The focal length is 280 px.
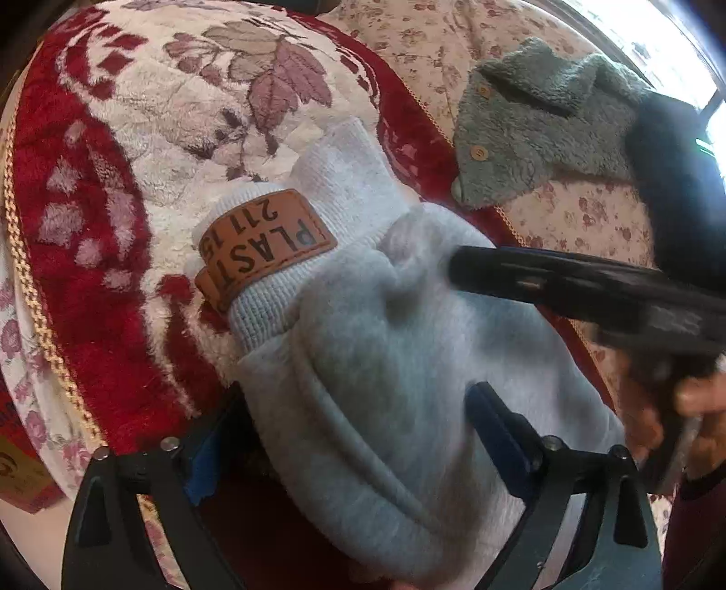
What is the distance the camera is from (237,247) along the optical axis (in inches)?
3.43

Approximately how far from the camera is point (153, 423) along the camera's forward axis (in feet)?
0.274

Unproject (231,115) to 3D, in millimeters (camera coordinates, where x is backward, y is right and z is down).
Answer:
(-158, -98, -143)

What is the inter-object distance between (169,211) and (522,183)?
1.417ft

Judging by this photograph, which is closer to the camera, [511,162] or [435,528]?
[435,528]

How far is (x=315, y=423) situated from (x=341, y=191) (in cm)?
8.8

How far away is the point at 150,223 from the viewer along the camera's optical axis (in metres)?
0.127

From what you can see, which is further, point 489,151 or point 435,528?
point 489,151

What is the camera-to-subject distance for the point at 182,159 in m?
0.141

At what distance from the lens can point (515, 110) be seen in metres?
0.314

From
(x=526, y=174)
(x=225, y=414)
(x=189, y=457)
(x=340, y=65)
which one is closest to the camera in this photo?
(x=189, y=457)

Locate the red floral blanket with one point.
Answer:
(95, 253)

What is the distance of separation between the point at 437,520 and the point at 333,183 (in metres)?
0.133

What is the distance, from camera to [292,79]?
19.3cm

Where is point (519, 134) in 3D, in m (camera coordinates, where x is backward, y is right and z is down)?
(-0.315, 0.240, -0.259)

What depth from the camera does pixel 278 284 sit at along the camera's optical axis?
84 mm

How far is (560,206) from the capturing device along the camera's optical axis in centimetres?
35.4

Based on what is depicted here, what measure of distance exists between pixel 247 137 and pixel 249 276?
16.3 cm
